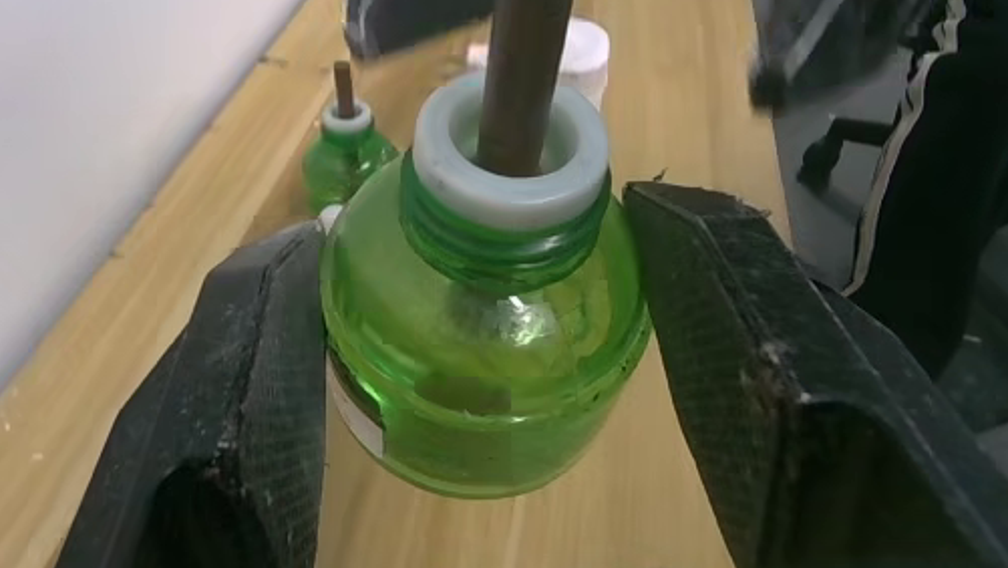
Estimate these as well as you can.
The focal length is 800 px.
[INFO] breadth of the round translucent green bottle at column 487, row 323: 4 cm
